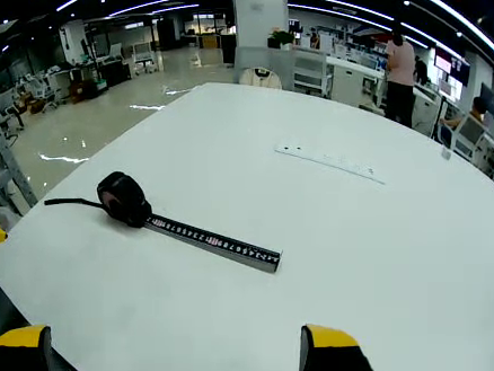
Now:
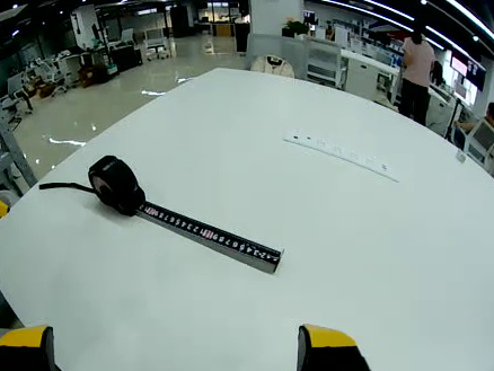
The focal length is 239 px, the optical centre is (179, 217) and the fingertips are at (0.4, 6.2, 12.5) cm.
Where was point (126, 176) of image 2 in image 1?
[135, 191]
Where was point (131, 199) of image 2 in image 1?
[139, 212]
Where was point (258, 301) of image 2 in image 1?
[260, 303]
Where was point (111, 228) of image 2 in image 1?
[119, 239]
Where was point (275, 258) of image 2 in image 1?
[275, 259]
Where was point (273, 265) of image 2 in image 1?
[273, 265]
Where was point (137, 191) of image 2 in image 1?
[144, 204]
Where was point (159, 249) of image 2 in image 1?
[166, 258]
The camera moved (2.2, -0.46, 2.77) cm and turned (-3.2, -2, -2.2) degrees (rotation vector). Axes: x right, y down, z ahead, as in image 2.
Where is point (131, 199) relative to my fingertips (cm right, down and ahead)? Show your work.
Same point in image 1: (139, 212)
Lens distortion: small
Corrected for the turn = (139, 212) rotated by (3.2, 2, 2.2) degrees = (148, 197)
Shift in x = 148 - 131 = 17 px
Pixels from centre = 148 - 179 = -31 px
Depth = (focal length * move right - pixels from centre * move ahead) / shift = (239 * 2.2 - (-31) * 2.77) / 17 = (525.8 - (-85.87)) / 17 = 611.67 / 17 = 36.0 cm
Right of the camera ≈ -7.4 cm
Down from the camera ≈ -2.9 cm
Offset = (right, down, depth) - fingertips = (-7.4, -2.9, 36.0) - (0.4, 6.2, 12.5) = (-7.8, -9.1, 23.5) cm
Between the fingers? no
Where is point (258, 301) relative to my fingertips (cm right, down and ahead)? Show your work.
Same point in image 1: (260, 303)
Lens distortion: too large to triangulate
Estimated depth ≈ 25.8 cm
Right of the camera ≈ 9.3 cm
Down from the camera ≈ 9.9 cm
Offset = (right, down, depth) - fingertips = (9.3, 9.9, 25.8) - (0.4, 6.2, 12.5) = (8.9, 3.7, 13.3) cm
Between the fingers? no
